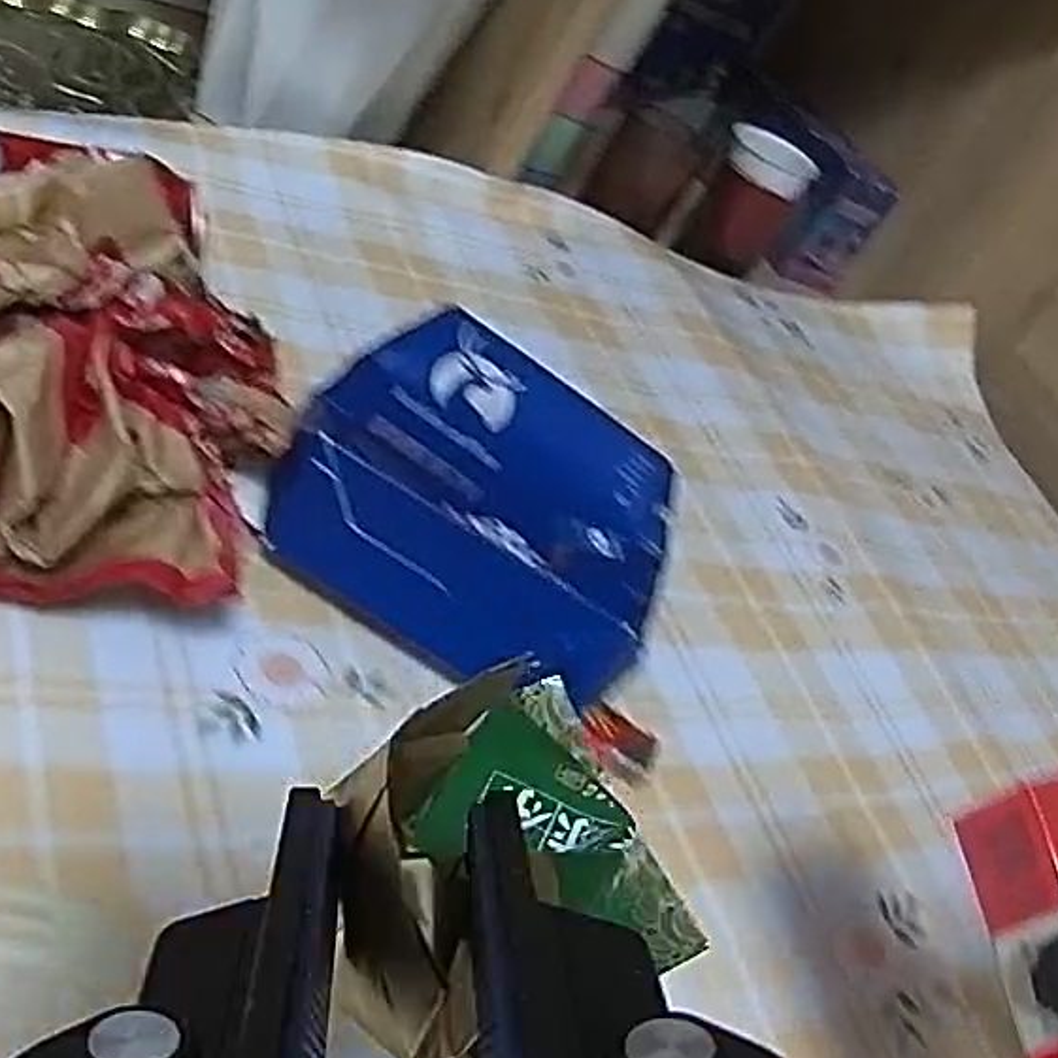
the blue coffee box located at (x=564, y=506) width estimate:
14.4 cm.
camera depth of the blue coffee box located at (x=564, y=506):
44.5 cm.
